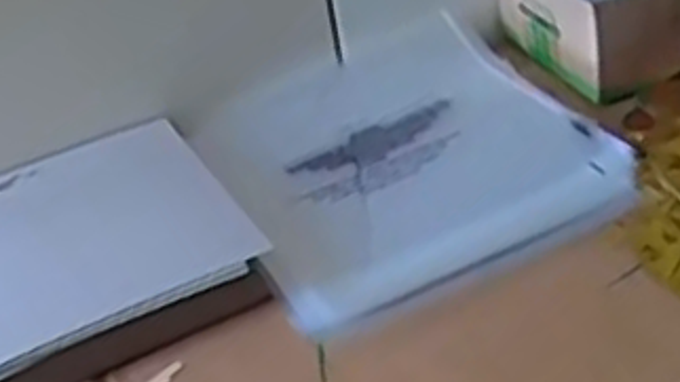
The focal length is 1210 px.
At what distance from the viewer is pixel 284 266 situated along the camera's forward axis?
0.654 meters

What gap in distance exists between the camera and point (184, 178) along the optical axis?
71.2cm

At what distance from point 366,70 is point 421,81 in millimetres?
39

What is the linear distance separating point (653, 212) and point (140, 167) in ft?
0.988

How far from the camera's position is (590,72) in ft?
2.482

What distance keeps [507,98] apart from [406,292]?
0.185 metres

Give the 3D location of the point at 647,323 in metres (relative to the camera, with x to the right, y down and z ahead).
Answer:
(0.154, 0.067, 0.597)

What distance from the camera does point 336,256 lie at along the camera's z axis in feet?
2.168

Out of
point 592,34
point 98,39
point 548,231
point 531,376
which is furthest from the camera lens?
point 98,39

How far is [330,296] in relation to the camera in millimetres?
638

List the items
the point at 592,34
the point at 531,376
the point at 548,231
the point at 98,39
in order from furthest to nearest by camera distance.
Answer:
the point at 98,39, the point at 592,34, the point at 548,231, the point at 531,376

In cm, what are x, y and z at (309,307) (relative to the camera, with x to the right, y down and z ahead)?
(-1.6, 6.1, 63.8)

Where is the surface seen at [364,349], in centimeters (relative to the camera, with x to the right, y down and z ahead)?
(1.2, 8.0, 61.0)

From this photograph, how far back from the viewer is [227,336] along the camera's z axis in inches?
25.03

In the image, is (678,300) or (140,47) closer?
(678,300)

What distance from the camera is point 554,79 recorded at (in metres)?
0.797

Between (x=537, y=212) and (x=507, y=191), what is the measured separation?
0.026 metres

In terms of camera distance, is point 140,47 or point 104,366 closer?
point 104,366

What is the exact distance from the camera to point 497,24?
0.847m

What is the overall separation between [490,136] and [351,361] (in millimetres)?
199

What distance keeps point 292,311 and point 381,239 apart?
0.223 feet

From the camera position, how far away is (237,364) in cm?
61.9
